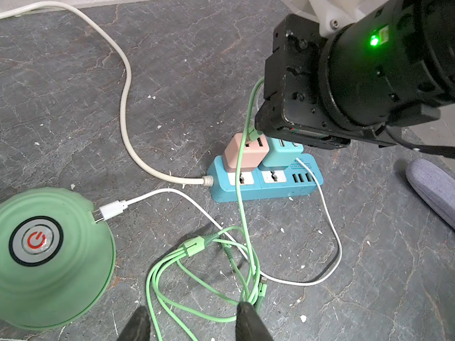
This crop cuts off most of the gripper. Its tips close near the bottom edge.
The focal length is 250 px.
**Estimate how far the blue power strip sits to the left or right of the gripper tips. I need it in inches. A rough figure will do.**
right 5

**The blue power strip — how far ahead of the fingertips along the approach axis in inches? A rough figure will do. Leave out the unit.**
9

